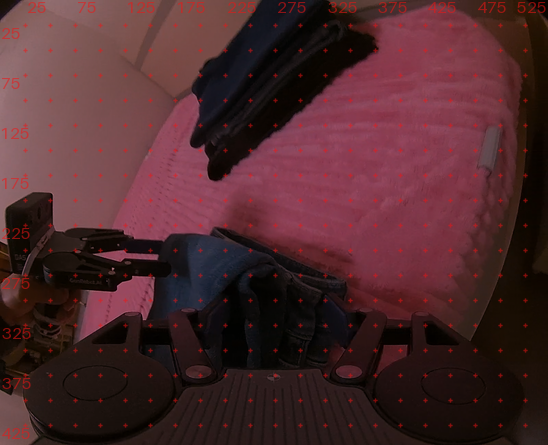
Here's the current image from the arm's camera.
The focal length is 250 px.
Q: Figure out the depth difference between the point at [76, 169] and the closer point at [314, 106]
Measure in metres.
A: 0.646
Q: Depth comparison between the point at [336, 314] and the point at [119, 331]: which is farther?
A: point at [336, 314]
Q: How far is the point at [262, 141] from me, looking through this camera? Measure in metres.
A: 0.390
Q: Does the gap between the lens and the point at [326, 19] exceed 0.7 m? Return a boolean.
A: False
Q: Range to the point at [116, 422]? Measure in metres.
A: 0.034
